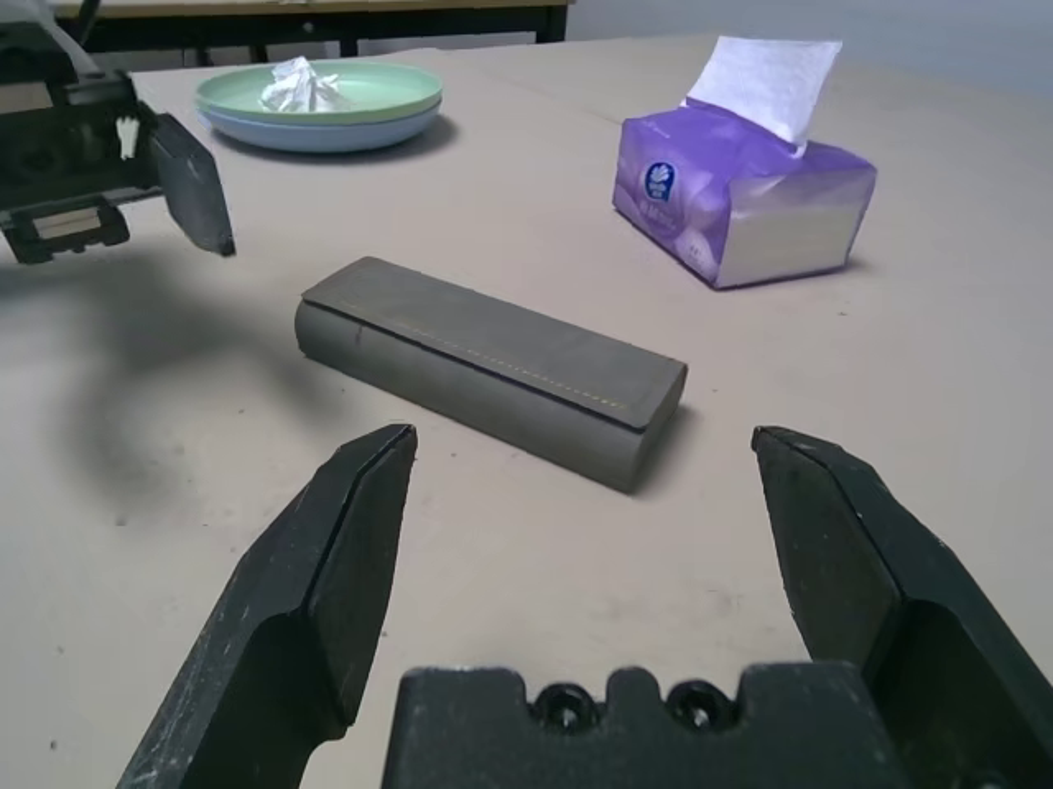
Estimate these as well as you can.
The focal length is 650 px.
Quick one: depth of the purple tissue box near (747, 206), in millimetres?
Approx. 330 mm.

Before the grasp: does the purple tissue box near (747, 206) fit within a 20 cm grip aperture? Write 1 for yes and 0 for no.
1

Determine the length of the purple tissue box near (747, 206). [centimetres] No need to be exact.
Approx. 14 cm.

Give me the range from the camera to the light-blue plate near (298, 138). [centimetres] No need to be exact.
Approx. 45 cm.

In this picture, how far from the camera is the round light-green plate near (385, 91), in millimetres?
Approx. 574 mm.

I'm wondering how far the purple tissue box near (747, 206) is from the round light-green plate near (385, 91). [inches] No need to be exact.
Approx. 15 in.

